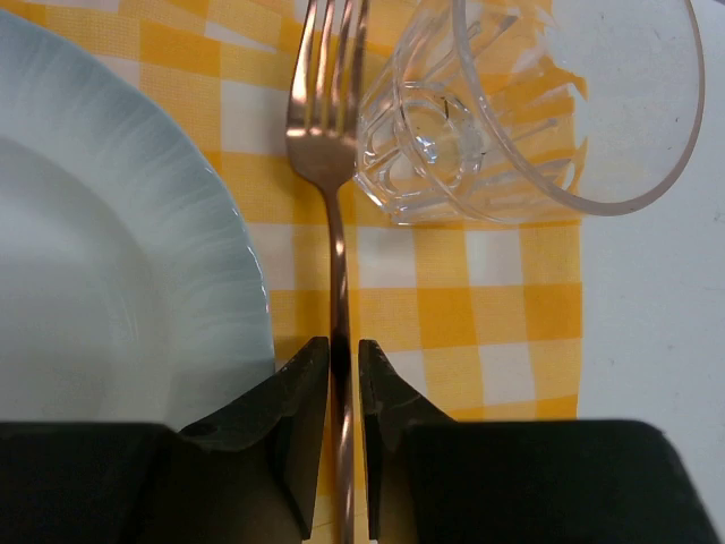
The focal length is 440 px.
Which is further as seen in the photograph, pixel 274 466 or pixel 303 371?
pixel 303 371

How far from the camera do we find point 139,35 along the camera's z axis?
0.138m

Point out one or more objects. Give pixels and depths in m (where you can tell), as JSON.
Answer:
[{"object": "clear glass", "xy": [510, 113]}, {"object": "copper fork", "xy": [335, 170], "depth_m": 0.154}, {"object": "white plate", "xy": [103, 249], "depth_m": 0.122}]

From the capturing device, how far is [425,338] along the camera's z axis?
17.4cm

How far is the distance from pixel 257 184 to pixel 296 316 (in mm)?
48

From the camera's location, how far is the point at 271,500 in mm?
70

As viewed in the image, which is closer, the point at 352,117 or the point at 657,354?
the point at 352,117

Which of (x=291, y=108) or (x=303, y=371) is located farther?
(x=291, y=108)

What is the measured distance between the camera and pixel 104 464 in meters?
0.032

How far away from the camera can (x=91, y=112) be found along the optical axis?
110 mm

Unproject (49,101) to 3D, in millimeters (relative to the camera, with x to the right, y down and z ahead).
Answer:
(-77, -43, 107)

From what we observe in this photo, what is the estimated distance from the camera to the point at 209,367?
0.123 m

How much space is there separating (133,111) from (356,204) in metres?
0.079

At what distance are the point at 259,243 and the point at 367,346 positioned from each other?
5.4 cm

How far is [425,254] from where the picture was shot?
17.6cm

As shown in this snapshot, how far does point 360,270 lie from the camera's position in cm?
16.7

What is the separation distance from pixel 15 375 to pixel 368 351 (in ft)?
0.329

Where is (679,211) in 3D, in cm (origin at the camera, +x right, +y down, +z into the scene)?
(18.1, -3.9, 25.3)
